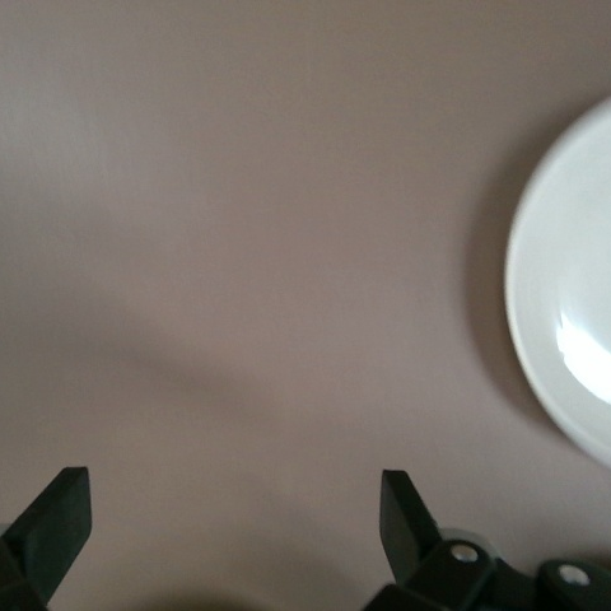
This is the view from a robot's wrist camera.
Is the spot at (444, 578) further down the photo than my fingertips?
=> Yes.
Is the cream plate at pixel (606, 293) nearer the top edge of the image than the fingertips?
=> Yes.
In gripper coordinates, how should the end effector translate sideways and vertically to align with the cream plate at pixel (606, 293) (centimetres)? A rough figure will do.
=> It's 19 cm to the right and 6 cm up.
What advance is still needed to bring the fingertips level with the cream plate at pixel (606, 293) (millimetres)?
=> 100 mm forward.
